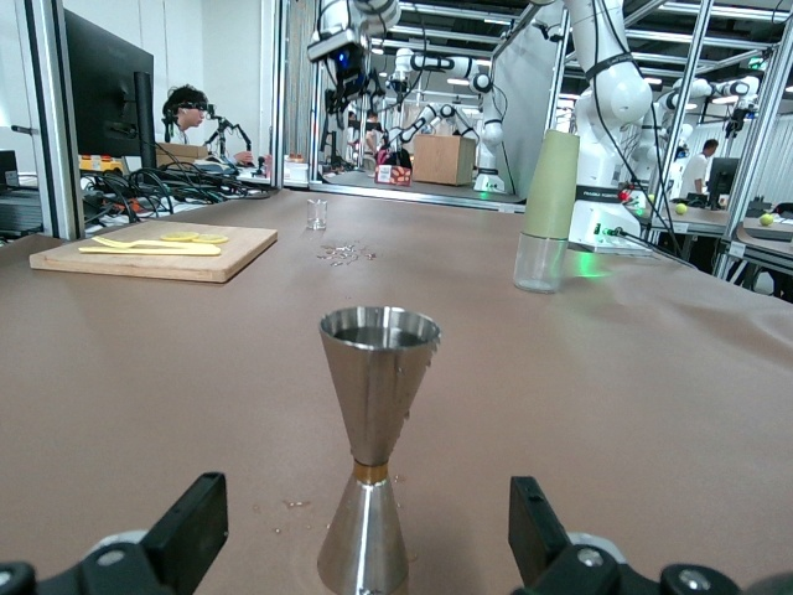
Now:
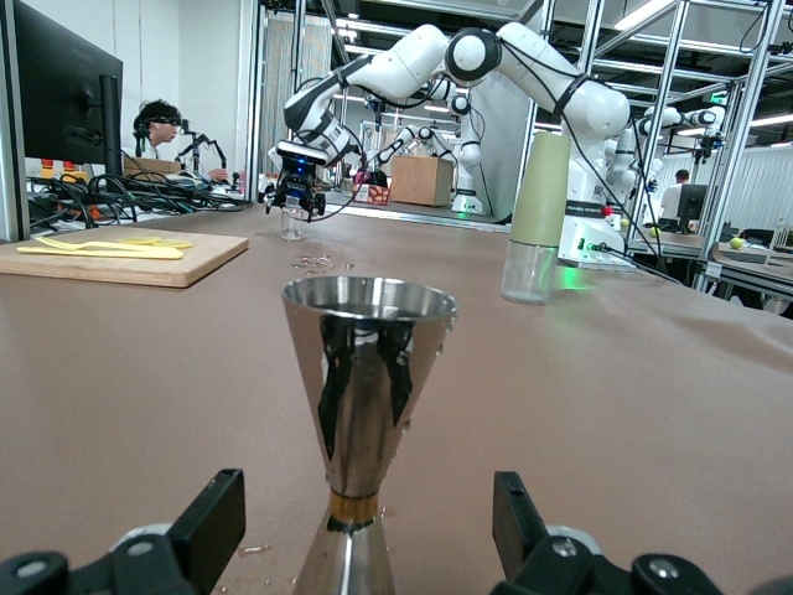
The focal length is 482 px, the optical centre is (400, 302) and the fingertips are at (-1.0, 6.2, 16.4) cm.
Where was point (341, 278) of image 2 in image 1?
[359, 308]
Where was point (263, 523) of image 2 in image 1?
[303, 486]
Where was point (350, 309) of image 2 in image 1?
[365, 334]
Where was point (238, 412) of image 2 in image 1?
[279, 397]
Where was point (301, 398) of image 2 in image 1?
[331, 387]
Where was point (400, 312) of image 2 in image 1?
[402, 335]
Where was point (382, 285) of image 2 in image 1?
[389, 313]
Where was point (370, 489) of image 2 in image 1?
[381, 459]
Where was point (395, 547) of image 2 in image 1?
[404, 504]
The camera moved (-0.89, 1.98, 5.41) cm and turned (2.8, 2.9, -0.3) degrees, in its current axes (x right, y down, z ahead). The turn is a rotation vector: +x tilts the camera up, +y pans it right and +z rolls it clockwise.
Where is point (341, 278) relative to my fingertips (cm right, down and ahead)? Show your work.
Same point in image 1: (359, 308)
Lens distortion: small
Corrected for the turn = (359, 308) rotated by (-2.8, -2.9, 0.3) degrees = (334, 331)
Shift in y = 331 - 278 = 53 px
Pixels from centre = 331 - 302 = 29 px
Depth = (focal length · move down - pixels from centre · move ahead) / shift = (482 · 1.98 - 29 · 5.41) / 53 = (954.36 - 156.89) / 53 = 797.47 / 53 = 15.0 cm
Right of the camera = (x - centre x) · depth / focal length = (341 - 400) · 15.0 / 482 = -1.8 cm
Down from the camera = (y - centre y) · depth / focal length = (278 - 302) · 15.0 / 482 = -0.7 cm
Offset = (right, down, depth) - fingertips = (-1.8, -0.7, 15.0) - (-1.0, 6.2, 16.4) = (-0.8, -6.9, -1.4) cm
Between the fingers? no
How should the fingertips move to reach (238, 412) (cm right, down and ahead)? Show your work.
Same point in image 1: (279, 397)
Lens distortion: small
Corrected for the turn = (279, 397) rotated by (-2.8, -2.9, 0.3) degrees = (251, 423)
Shift in x = 251 - 238 = 13 px
Pixels from centre = 251 - 400 = -149 px
Depth = (focal length · move right - pixels from centre · move ahead) / shift = (482 · (-0.89) - (-149) · 5.41) / 13 = (-428.98 - (-806.09)) / 13 = 377.11 / 13 = 29.0 cm
Right of the camera = (x - centre x) · depth / focal length = (238 - 400) · 29.0 / 482 = -9.7 cm
Down from the camera = (y - centre y) · depth / focal length = (412 - 302) · 29.0 / 482 = 6.6 cm
Offset = (right, down, depth) - fingertips = (-9.7, 6.6, 29.0) - (-1.0, 6.2, 16.4) = (-8.7, 0.4, 12.6) cm
Between the fingers? no
